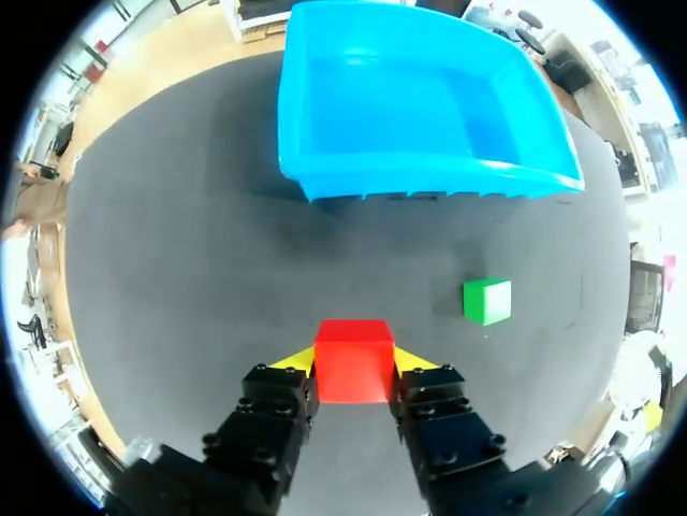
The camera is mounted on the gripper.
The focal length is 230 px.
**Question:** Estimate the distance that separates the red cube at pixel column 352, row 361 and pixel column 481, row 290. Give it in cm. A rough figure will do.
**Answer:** 11 centimeters

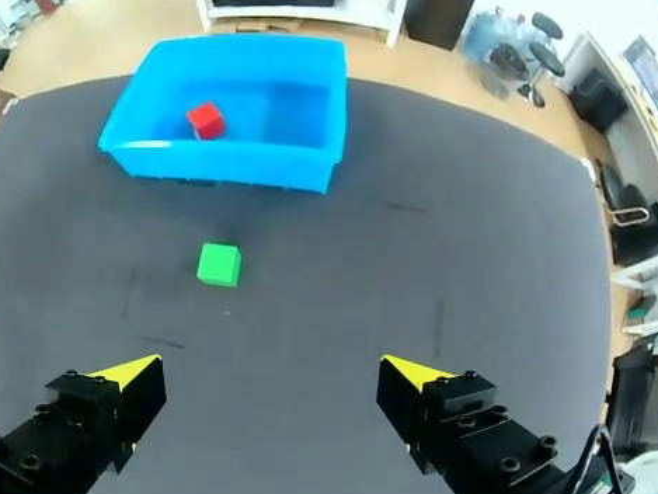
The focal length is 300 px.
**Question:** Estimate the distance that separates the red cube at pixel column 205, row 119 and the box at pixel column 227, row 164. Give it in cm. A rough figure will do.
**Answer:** 7 centimeters

